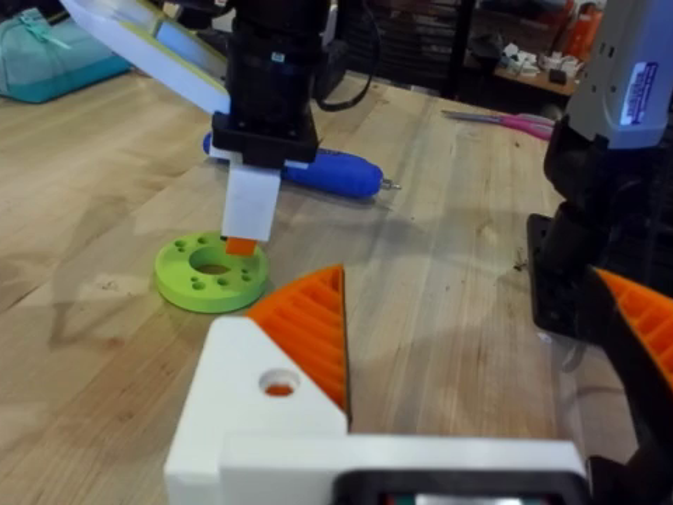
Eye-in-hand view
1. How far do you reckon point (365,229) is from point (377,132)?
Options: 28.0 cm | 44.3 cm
28.0 cm
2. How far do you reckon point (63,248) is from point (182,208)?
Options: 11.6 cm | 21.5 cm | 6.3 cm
11.6 cm
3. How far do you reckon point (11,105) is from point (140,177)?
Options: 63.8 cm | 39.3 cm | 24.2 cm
24.2 cm
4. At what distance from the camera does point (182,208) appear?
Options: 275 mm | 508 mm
508 mm
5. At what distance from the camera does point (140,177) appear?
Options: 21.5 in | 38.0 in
21.5 in
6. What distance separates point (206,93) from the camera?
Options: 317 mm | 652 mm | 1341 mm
317 mm
